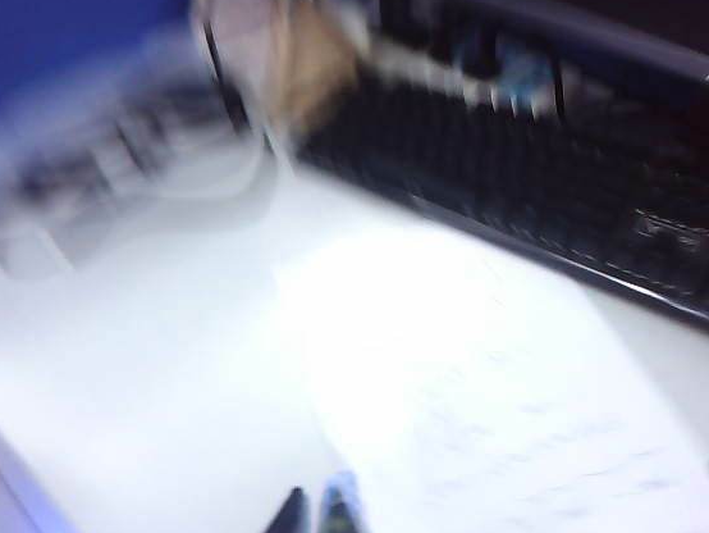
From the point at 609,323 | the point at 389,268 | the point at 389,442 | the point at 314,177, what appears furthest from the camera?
the point at 314,177

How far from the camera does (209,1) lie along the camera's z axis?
1.992 ft

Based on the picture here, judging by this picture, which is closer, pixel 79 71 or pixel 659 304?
pixel 659 304

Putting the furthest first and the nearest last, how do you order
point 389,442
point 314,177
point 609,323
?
point 314,177 > point 609,323 > point 389,442

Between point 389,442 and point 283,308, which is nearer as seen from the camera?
point 389,442

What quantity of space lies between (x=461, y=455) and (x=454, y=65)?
1.288 ft

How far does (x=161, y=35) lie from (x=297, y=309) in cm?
37.8

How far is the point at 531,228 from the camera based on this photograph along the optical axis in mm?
435

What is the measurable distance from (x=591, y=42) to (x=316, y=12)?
23.7 centimetres

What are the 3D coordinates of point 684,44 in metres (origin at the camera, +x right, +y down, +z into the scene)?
(0.218, -0.147, 0.381)

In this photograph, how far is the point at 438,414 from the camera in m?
0.375

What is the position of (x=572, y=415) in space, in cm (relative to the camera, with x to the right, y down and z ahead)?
(13.9, 9.5, 36.9)

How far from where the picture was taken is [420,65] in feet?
1.946

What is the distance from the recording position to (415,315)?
42.8cm

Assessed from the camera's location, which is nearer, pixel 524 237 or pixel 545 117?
pixel 524 237

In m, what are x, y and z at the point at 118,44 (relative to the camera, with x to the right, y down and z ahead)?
(-0.241, -0.227, 0.605)

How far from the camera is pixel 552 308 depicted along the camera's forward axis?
424 mm

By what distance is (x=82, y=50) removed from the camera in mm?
584

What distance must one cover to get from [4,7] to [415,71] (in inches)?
14.74

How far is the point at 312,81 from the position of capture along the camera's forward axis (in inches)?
22.05

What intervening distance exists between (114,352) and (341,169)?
0.235 metres

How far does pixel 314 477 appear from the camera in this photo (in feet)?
1.159

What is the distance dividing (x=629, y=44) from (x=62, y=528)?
47.4 cm
